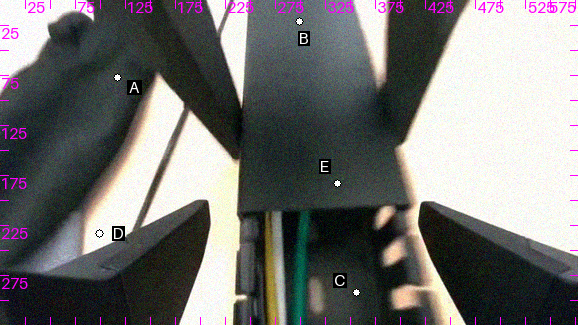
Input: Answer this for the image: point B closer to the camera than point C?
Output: No.
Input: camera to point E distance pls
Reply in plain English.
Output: Maybe 0.100 m.
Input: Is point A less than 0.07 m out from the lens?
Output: No.
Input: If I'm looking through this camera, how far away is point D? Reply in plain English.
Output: Depth: 0.140 m.
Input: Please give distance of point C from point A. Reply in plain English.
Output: Best guess: 0.176 m.
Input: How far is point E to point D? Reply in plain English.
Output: I get 0.119 m.
